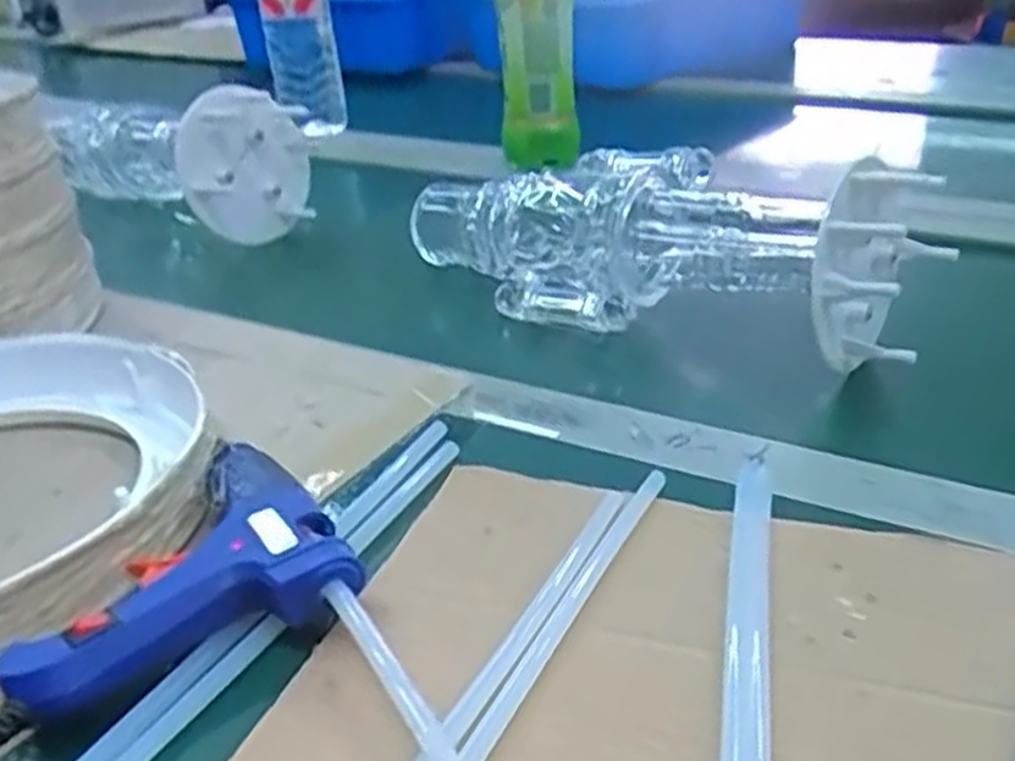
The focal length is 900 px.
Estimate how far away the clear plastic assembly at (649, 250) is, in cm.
52.4
